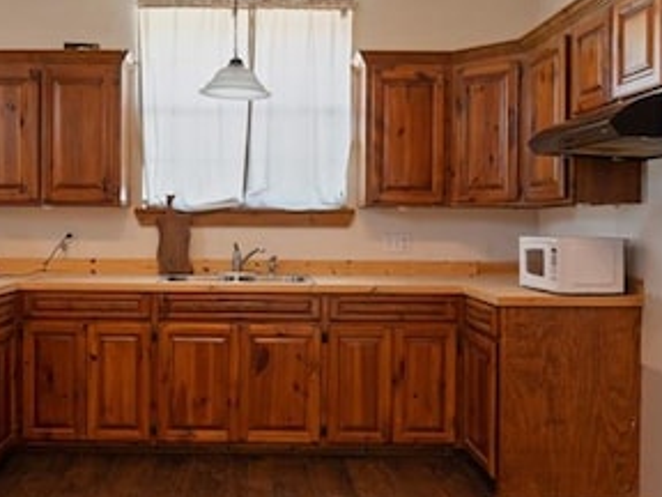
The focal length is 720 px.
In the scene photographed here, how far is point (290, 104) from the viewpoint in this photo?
449 centimetres

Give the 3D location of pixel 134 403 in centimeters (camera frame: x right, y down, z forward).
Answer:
(-107, 83, 380)

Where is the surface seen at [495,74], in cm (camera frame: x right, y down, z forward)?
(90, -98, 413)

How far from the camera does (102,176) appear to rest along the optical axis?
412 cm

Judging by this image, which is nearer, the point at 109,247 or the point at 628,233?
the point at 628,233

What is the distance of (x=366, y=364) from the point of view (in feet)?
12.9

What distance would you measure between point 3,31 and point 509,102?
3.14 meters

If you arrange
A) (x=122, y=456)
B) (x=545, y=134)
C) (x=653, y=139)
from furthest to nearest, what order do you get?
(x=122, y=456) → (x=545, y=134) → (x=653, y=139)

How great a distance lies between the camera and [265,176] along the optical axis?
4.50m

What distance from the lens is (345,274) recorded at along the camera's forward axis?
459cm

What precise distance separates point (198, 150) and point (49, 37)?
1.21 metres

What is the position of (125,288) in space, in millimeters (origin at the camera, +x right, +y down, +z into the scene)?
(-1110, 214, 3762)

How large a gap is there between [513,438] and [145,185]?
2560mm

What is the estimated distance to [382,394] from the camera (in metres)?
3.93

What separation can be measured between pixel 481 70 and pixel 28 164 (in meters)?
2.68

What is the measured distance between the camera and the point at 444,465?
3918 mm

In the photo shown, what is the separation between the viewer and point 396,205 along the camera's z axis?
173 inches

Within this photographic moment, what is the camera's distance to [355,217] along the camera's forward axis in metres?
4.61

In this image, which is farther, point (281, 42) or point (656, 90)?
point (281, 42)

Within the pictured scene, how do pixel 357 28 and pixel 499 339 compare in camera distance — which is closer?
pixel 499 339

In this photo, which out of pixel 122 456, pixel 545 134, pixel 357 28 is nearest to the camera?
pixel 545 134

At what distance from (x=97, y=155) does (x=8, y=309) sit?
106cm

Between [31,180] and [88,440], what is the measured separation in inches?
60.3
